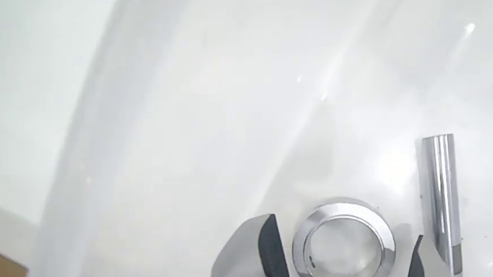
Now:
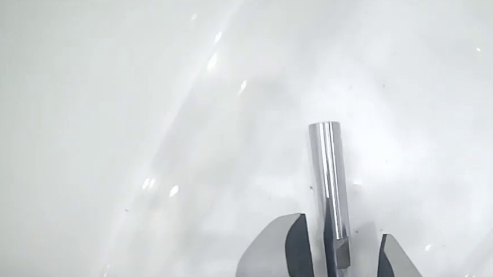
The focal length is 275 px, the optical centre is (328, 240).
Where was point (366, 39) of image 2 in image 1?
[482, 54]
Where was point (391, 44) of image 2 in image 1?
out of view
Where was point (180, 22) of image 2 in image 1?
[306, 46]
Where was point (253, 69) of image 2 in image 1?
[373, 88]
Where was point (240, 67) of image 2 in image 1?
[361, 86]
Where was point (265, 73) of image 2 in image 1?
[384, 91]
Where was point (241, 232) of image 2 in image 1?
[352, 242]
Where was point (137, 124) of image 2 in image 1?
[263, 143]
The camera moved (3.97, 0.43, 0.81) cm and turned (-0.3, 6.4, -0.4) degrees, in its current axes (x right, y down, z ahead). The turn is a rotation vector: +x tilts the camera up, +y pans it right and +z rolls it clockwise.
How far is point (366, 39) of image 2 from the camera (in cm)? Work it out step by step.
Same point in image 1: (482, 54)
Lens distortion: too large to triangulate
Depth by eye ≈ 11.8 cm
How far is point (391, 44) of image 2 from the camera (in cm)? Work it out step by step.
Same point in image 1: out of view, so can't triangulate
Depth by eye ≈ 11.9 cm
